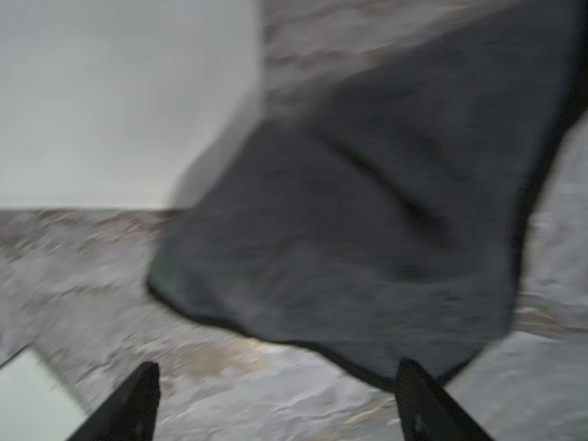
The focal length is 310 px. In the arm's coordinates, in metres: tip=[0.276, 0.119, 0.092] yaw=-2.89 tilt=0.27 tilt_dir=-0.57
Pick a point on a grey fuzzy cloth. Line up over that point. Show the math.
Grey fuzzy cloth: pixel (416, 153)
Where the gripper would land: (314, 261)
Error right in the picture ≈ 0.048 m
Error up in the picture ≈ 0.058 m
Picture right, in the arm's axes = (cos(yaw), sin(yaw)) = (cos(-2.89), sin(-2.89)) = (-0.969, -0.249)
Picture up, in the arm's axes = (-sin(yaw), cos(yaw)) = (0.249, -0.969)
Move = error right * picture right + error up * picture up = 0.048 * (-0.969, -0.249) + 0.058 * (0.249, -0.969) = (-0.032, -0.068) m
Target = tip + move = (0.276, 0.119) + (-0.032, -0.068) = (0.244, 0.051) m
Length of the move = sqrt((-0.032)^2 + (-0.068)^2) = 0.075 m
Lined up already (within 0.02 m)? 0.075 >= 0.02, so no
